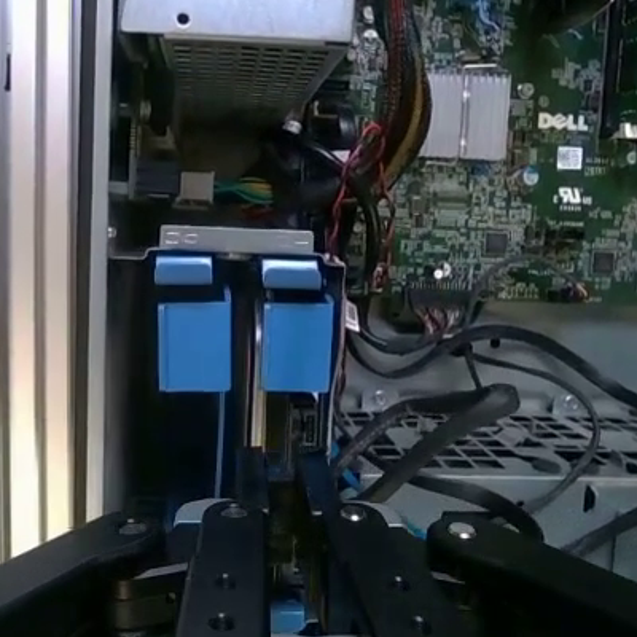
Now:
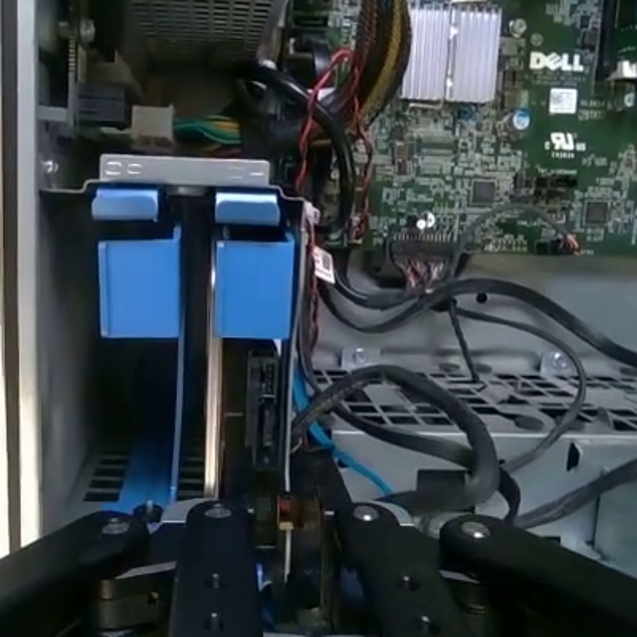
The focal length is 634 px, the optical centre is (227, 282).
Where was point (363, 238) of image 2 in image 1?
[384, 287]
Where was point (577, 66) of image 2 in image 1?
[581, 125]
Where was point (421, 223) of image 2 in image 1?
[438, 273]
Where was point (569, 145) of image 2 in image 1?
[576, 199]
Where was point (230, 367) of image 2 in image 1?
[272, 417]
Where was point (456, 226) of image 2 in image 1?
[470, 275]
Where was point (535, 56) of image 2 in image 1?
[543, 117]
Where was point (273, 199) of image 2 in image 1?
[314, 265]
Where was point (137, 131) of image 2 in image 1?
[183, 196]
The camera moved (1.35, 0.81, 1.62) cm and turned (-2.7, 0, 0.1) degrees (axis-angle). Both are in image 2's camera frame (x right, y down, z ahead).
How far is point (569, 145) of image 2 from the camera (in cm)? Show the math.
Match in image 1: (576, 199)
Lens distortion: small
Corrected for the turn = (576, 199) rotated by (2.7, 0, -0.1) degrees = (578, 168)
Disparity in y = 168 - 145 = 23 px
Pixels from centre = 168 - 282 = -114 px
Depth = (focal length * move down - pixels from centre * move ahead) / disparity = (634 * 0.81 - (-114) * 1.62) / 23 = (513.54 - (-184.68)) / 23 = 698.22 / 23 = 30.4 cm
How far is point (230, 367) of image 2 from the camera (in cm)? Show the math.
Match in image 1: (272, 417)
Lens distortion: small
Corrected for the turn = (272, 417) rotated by (2.7, 0, -0.1) degrees = (272, 386)
Disparity in x = 272 - 230 = 42 px
Pixels from centre = 272 - 227 = 45 px
Depth = (focal length * move right - pixels from centre * move ahead) / disparity = (634 * 1.35 - 45 * 1.62) / 42 = (855.9 - 72.9) / 42 = 783 / 42 = 18.6 cm
